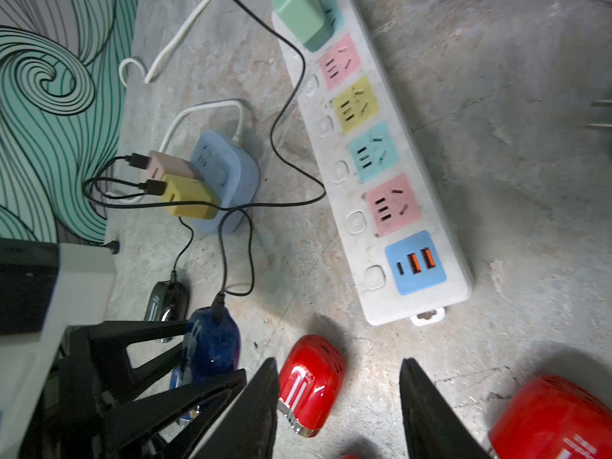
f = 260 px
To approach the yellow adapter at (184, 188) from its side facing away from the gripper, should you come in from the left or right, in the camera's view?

Left

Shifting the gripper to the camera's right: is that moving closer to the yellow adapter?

No

